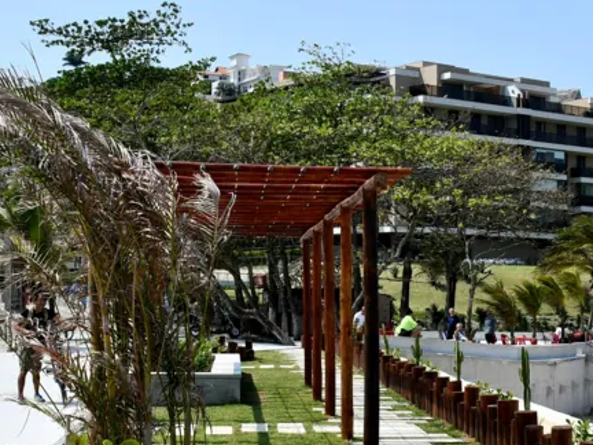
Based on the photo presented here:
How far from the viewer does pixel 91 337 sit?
20.3ft

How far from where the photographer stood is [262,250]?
3348 cm

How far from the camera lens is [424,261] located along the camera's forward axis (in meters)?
40.4

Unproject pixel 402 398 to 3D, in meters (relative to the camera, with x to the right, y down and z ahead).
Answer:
(1.53, 2.53, 16.87)

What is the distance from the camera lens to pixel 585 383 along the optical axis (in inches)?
1043

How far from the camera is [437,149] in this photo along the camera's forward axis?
32.1 meters

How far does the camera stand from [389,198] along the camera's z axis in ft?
99.4

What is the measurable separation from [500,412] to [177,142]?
21.9 m

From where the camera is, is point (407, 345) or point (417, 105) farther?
point (417, 105)

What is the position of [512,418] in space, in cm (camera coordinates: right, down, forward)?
(194, 176, 1053)

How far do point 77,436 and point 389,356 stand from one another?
1366 cm

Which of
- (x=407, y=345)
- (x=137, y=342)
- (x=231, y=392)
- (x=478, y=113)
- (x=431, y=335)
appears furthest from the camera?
(x=478, y=113)

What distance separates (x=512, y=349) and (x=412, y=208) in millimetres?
8822

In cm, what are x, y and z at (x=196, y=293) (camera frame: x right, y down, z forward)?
(-53, 38, 636)

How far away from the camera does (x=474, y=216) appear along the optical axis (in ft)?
114

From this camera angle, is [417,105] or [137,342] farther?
[417,105]

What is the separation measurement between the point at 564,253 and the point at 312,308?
1523 centimetres

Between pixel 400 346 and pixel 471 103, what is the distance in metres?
46.4

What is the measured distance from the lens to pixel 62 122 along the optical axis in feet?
18.4

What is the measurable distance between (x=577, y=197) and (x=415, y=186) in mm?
41823

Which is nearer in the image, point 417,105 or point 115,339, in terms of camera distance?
point 115,339

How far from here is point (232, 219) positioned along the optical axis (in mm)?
15801

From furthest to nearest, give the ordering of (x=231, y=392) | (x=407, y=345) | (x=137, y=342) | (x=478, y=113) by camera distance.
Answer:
(x=478, y=113) → (x=407, y=345) → (x=231, y=392) → (x=137, y=342)
